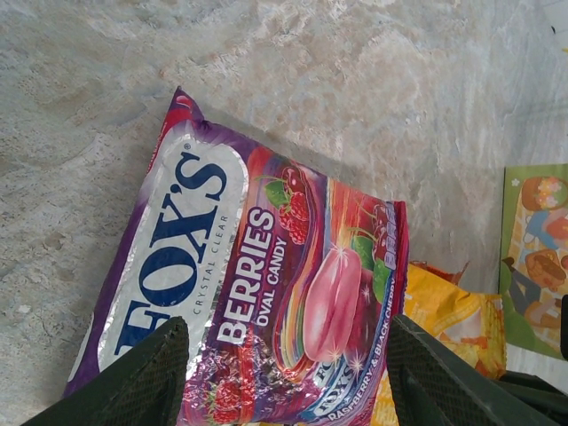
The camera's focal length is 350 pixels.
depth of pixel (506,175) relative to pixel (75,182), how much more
approximately 27.8 centimetres

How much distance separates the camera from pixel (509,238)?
approximately 39.9 centimetres

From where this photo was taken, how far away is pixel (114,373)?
approximately 6.4 centimetres

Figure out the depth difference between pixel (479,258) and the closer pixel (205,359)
approximately 24.8 centimetres

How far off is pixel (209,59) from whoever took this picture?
approximately 16.5 centimetres

